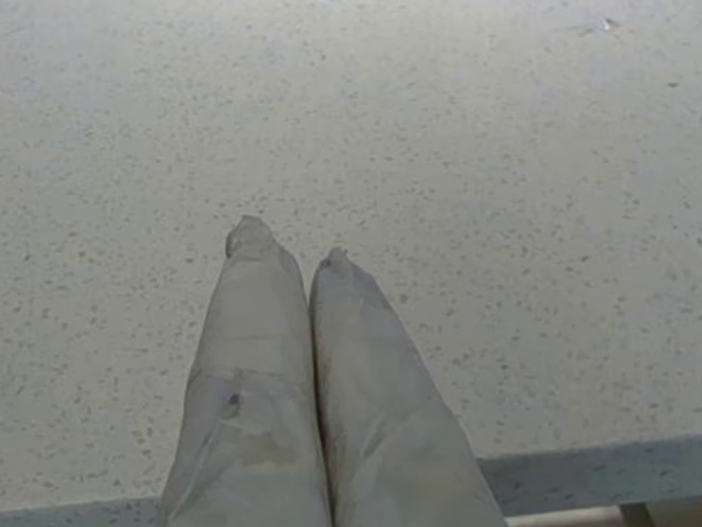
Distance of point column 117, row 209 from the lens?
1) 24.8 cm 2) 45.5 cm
2
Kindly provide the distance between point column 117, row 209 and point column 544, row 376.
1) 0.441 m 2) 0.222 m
2
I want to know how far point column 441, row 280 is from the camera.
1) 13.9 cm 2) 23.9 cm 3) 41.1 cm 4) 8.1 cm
3
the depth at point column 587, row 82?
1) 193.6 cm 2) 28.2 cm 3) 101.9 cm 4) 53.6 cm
4
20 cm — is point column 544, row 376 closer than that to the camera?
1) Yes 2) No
2
